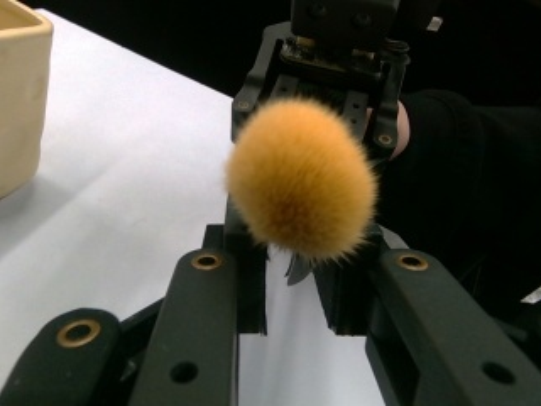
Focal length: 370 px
**Question:** the depth at the puff at 301,192 in cm? A rough figure will do.
**Answer:** ~7 cm

**Question:** What's the camera's distance to point 185,220 in cm? A rough figure will do.
**Answer:** ~29 cm

**Question:** Can you tell me which is farther away, point 316,71 or point 403,354?
**Answer:** point 316,71

**Question:** Depth of point 53,171 from the viewer in cm? A rough figure will do.
**Answer:** ~27 cm

**Question:** Of point 310,224 and point 229,115, is the latter farther from the camera? (Y/N)
**Answer:** Y

**Question:** If I drew a straight line from the puff at 301,192 to point 531,141, how long would it be in cm? A rough figure will do.
**Answer:** ~31 cm

**Question:** Point 531,141 closer than 40 cm to the lens? (Y/N)
**Answer:** Y

**Question:** Distance, point 310,224 to point 403,354 in cm? A rough figure will do.
**Answer:** ~3 cm

